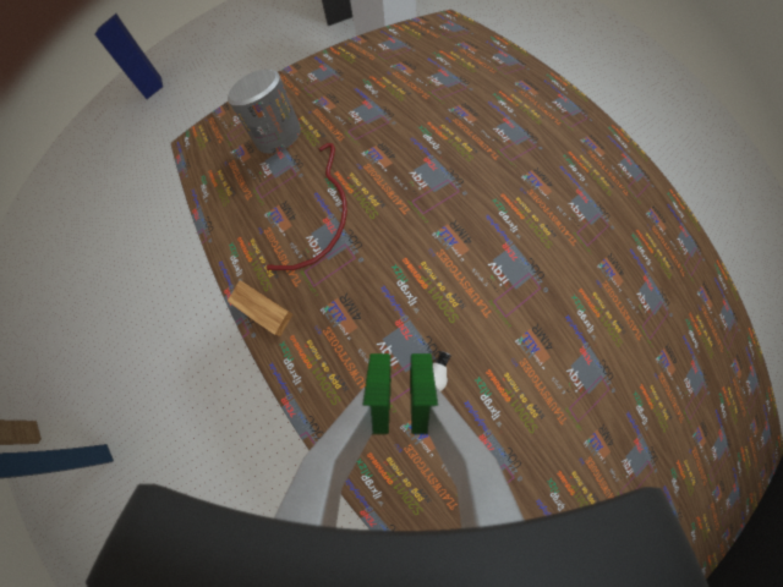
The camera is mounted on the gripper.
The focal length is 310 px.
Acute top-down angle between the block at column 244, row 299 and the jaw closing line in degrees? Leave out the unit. 29
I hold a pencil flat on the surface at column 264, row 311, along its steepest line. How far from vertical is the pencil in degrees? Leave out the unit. 90
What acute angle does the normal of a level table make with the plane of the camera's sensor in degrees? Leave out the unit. 75
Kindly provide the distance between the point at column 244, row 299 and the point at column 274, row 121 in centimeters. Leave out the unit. 23.3
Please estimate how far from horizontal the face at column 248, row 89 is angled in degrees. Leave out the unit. 0
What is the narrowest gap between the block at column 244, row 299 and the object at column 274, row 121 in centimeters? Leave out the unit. 19.8
